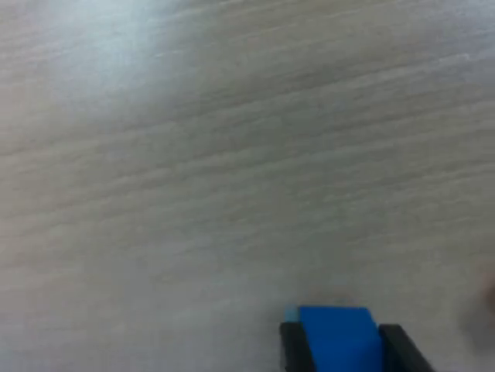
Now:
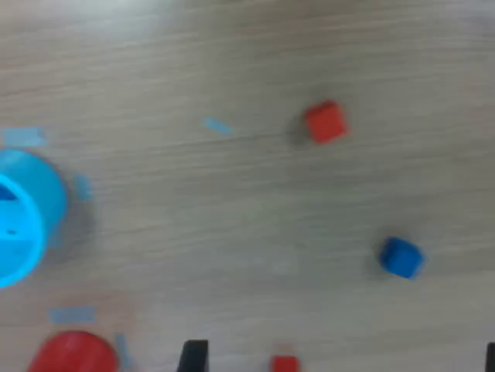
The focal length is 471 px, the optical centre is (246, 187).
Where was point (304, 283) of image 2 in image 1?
out of view
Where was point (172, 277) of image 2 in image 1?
out of view
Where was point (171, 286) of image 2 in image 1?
out of view
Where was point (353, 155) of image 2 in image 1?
out of view
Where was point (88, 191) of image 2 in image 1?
out of view
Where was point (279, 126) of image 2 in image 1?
[446, 322]
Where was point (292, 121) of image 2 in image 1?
[474, 309]
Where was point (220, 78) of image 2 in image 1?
[313, 234]
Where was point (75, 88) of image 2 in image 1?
[28, 275]
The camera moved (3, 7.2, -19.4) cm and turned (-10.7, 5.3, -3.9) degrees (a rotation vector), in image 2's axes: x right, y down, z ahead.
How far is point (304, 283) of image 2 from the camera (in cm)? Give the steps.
In image 1: out of view, so can't triangulate
Estimated depth: about 45.2 cm
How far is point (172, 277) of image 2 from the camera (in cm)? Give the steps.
In image 1: out of view, so can't triangulate
Estimated depth: about 44.5 cm
